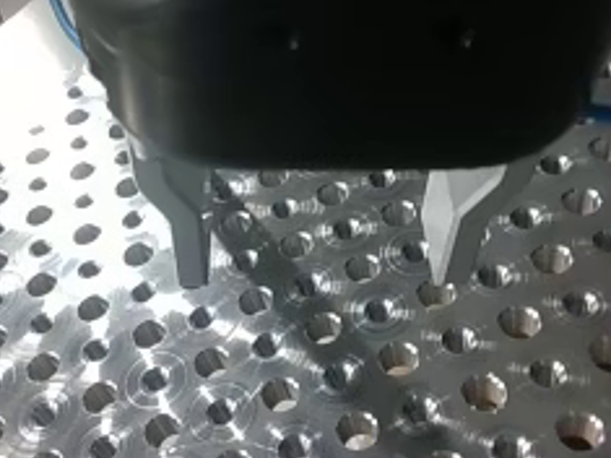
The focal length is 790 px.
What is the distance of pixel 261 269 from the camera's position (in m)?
0.21

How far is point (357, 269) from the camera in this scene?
0.668 feet

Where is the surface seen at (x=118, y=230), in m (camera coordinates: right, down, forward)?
(-0.054, 0.000, 0.227)

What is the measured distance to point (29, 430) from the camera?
7.37 inches

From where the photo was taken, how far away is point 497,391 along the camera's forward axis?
0.569 feet

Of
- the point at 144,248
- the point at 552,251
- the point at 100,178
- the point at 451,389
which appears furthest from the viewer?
the point at 100,178

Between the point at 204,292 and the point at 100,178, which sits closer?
the point at 204,292

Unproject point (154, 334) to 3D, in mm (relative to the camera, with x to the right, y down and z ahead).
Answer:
(-39, 27, 200)

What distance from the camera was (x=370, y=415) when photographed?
0.17 metres

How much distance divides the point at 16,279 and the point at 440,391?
0.402 ft

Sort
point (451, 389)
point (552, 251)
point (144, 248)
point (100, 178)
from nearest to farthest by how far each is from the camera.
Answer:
point (451, 389) → point (552, 251) → point (144, 248) → point (100, 178)

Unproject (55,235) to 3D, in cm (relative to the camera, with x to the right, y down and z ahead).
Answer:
(-7.4, 0.2, 23.0)

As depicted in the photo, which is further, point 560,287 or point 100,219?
point 100,219

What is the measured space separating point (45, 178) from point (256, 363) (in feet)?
0.34

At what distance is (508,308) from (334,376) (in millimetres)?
43

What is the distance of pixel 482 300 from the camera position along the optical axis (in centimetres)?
18.9

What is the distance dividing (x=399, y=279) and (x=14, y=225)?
0.12 m

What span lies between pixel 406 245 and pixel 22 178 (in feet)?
0.42

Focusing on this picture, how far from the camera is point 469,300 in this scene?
0.621 ft

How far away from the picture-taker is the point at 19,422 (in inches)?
7.44

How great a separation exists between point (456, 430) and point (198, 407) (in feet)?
0.19

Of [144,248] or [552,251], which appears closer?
[552,251]

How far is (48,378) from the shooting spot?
19.6 centimetres
